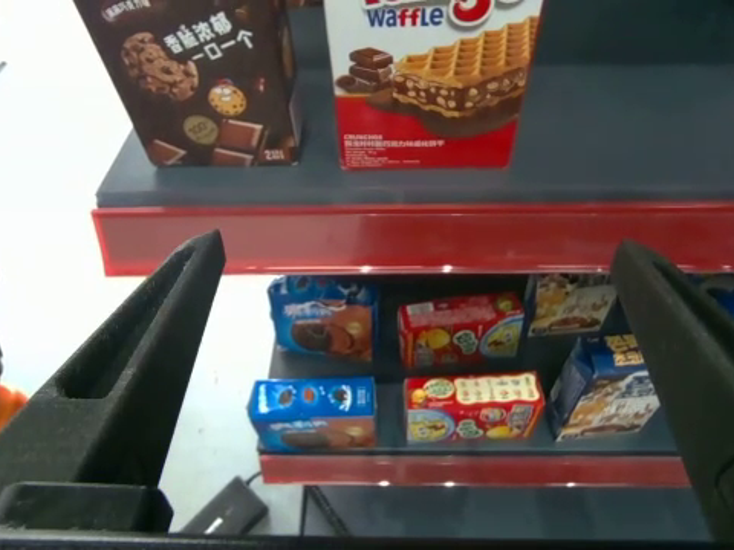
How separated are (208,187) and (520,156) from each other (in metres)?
0.168

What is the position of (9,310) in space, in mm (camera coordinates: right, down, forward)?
(-829, 84, 1171)

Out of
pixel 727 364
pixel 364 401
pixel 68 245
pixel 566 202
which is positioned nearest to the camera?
pixel 727 364

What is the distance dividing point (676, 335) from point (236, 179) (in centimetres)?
21.8

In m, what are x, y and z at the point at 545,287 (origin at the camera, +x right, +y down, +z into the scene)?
(0.199, 0.014, 0.552)

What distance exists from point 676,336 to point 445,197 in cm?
17.1

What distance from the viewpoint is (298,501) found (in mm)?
857

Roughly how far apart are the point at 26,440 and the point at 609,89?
1.149 feet

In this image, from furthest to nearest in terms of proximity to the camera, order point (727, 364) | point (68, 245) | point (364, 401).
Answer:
point (68, 245), point (364, 401), point (727, 364)

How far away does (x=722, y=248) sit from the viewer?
0.842 feet

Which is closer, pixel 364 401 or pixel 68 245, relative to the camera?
pixel 364 401

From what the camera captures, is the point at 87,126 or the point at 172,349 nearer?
the point at 172,349

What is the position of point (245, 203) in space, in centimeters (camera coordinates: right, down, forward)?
(-6.0, -3.5, 25.1)

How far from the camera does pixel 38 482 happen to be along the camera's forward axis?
0.064 metres

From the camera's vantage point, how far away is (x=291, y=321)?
0.539 m

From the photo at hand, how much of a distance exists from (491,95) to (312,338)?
1.191 ft

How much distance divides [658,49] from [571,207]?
0.628 ft

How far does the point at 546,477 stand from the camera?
55.1 cm

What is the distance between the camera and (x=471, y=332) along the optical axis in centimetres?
53.1

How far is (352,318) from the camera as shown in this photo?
51.4cm

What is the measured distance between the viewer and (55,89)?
173.5 centimetres

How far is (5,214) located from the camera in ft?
4.478

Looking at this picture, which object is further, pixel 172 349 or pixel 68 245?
pixel 68 245
